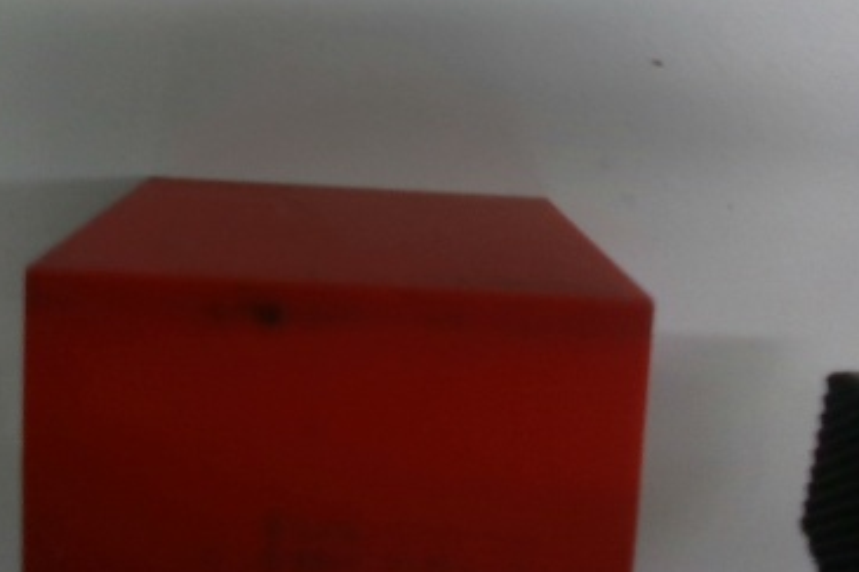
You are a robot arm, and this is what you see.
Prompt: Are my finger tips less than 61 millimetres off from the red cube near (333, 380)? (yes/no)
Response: yes

